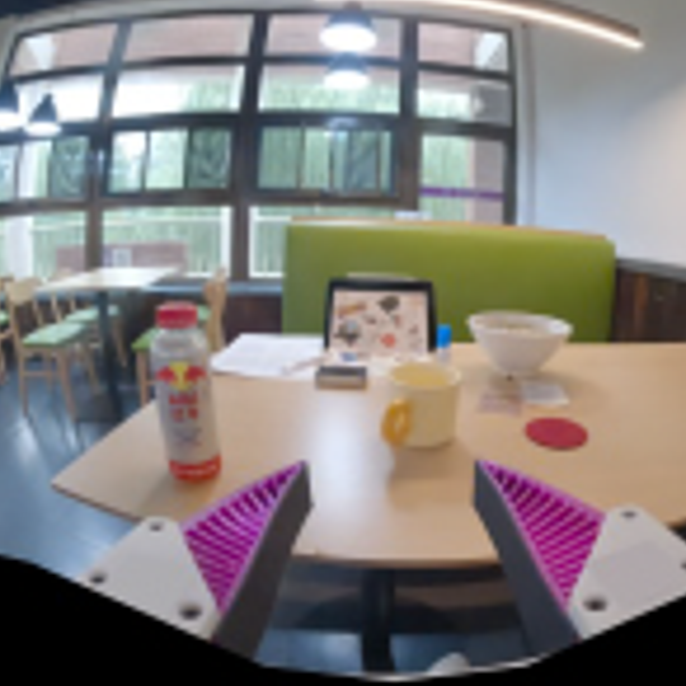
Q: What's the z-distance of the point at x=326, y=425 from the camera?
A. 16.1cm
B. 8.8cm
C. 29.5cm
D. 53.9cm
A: D
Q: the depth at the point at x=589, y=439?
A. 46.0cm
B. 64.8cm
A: A
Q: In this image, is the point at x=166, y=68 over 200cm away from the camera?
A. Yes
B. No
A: A
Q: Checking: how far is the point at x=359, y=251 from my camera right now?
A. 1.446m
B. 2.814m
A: A
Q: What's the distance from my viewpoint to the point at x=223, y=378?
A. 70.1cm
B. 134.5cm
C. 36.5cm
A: A
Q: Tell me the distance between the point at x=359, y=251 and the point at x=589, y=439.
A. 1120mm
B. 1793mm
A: A
